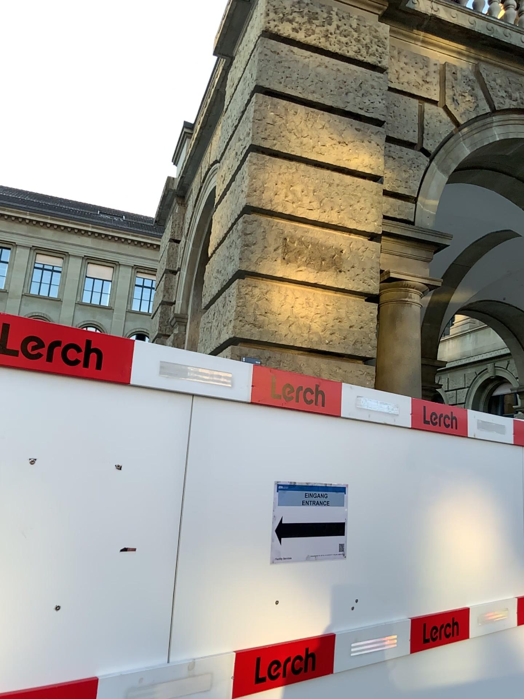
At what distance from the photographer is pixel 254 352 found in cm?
416

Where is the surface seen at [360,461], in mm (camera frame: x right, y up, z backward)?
(436, -525, -2553)

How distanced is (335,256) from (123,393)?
2940 mm

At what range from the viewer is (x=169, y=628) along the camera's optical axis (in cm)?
186

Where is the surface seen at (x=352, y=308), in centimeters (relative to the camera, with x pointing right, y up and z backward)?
(70, 26, -445)

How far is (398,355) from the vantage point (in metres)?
4.89

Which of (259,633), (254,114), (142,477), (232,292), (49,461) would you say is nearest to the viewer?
(49,461)

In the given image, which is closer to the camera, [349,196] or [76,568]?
[76,568]

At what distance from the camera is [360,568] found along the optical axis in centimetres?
248

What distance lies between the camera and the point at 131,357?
73.3 inches

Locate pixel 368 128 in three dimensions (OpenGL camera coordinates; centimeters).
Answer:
(89, 177, -483)

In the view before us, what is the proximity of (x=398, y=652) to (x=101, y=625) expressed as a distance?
4.89 ft

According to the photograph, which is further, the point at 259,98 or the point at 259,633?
the point at 259,98

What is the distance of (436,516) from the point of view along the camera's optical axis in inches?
114

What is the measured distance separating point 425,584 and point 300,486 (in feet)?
3.29

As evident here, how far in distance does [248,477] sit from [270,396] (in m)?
0.32

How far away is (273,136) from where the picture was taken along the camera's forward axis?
4551 mm

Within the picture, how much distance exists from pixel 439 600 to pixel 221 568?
1.40m

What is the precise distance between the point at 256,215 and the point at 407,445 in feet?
7.59

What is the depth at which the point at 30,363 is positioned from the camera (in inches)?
64.9

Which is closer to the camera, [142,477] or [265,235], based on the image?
[142,477]

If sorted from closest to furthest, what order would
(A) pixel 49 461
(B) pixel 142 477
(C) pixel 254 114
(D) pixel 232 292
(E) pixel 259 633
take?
(A) pixel 49 461 < (B) pixel 142 477 < (E) pixel 259 633 < (D) pixel 232 292 < (C) pixel 254 114

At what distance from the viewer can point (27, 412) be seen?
1.64 m
